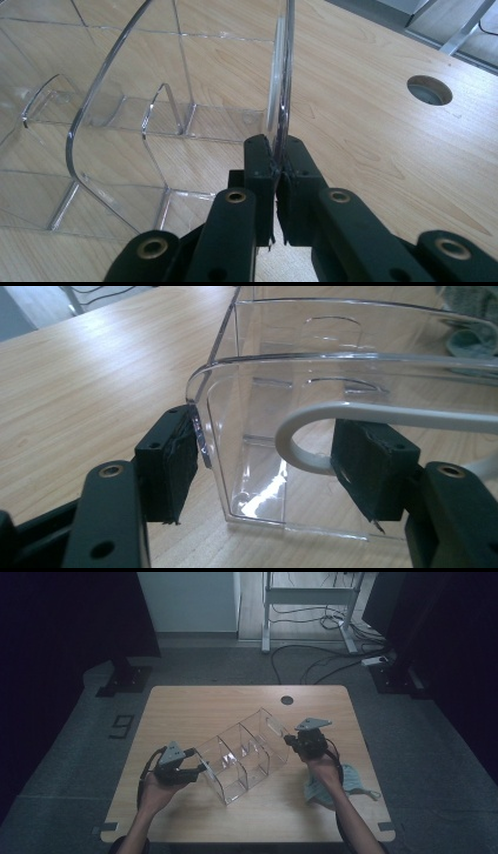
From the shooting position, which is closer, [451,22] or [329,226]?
[329,226]

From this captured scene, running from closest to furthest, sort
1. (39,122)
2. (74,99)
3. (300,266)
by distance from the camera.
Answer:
1. (300,266)
2. (39,122)
3. (74,99)

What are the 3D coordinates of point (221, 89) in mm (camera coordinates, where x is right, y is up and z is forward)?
(-30, 57, 286)

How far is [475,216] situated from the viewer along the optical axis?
0.212m

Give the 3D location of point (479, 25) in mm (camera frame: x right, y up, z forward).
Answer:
(1307, 652, 1437)

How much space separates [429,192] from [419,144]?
54 mm

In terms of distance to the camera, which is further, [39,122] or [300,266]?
[39,122]

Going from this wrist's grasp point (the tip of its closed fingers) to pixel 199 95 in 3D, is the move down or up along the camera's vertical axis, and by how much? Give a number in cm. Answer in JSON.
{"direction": "up", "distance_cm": 5.6}

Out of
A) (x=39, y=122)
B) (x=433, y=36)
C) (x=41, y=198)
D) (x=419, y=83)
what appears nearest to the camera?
(x=41, y=198)

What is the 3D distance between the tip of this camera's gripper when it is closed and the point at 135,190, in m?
0.153

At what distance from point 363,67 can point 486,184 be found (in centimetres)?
17.3

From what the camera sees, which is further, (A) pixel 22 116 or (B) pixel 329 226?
(A) pixel 22 116

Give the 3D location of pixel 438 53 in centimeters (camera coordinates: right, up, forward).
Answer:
(25.3, 11.6, 33.7)

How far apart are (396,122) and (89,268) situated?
0.303 metres

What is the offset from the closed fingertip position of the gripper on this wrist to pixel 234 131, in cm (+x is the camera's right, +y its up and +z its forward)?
(-2.3, 1.5, 14.2)

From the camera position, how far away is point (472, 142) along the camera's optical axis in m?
0.255

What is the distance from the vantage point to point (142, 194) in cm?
21.6

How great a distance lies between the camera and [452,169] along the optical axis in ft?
0.778

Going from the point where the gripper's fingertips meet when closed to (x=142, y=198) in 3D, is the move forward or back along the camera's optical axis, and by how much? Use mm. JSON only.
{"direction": "forward", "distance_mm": 101}

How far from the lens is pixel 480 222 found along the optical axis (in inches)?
8.24

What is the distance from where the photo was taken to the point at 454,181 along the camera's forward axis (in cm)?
23.0

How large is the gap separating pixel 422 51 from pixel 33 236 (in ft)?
1.520

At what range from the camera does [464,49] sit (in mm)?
1352

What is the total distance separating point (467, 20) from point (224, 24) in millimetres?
1814

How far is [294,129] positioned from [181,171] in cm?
11.7

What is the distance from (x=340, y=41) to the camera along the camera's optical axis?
1.134ft

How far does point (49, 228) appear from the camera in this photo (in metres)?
0.196
